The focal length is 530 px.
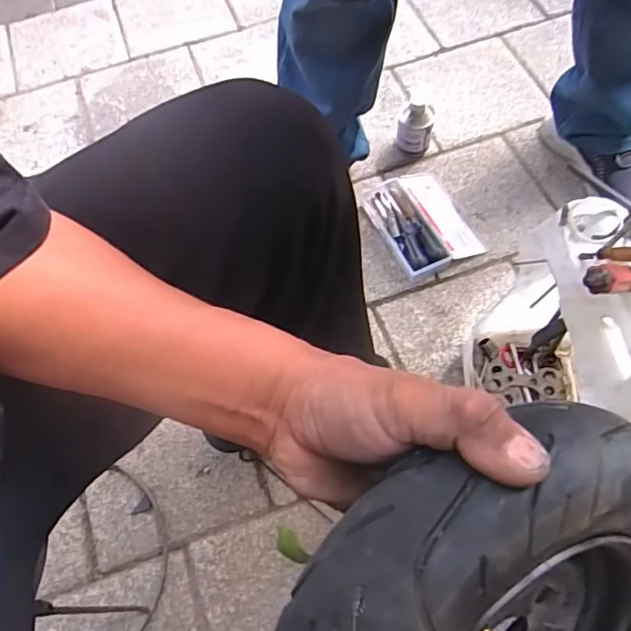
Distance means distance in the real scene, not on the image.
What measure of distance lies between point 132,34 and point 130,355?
113.9 cm

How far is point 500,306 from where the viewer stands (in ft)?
2.284

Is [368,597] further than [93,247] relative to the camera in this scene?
No

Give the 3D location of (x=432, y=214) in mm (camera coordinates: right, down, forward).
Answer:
(206, -177, 941)

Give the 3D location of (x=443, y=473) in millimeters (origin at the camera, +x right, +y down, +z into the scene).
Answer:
(53, 66, 220)

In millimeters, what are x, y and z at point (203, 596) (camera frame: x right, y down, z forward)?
(-147, 368, 696)

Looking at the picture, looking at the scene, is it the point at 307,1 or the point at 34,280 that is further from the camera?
the point at 307,1

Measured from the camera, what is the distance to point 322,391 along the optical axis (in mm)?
254

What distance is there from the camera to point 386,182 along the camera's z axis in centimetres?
95.6

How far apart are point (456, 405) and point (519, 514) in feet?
0.158

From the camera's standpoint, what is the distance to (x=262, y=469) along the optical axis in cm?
76.3

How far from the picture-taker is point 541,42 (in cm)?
111.6

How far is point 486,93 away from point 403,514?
3.454 feet

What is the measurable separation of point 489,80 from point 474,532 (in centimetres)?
108.7

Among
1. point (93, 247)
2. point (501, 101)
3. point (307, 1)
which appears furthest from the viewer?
point (501, 101)

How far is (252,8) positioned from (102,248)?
1099 mm

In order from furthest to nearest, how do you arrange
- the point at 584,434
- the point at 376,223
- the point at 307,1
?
the point at 376,223 → the point at 307,1 → the point at 584,434

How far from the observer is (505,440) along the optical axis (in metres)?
0.209

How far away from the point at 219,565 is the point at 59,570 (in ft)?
0.720

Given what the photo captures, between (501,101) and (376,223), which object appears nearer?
(376,223)

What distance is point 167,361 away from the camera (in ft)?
0.921

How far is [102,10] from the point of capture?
1.227 meters

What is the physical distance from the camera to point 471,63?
110.9cm
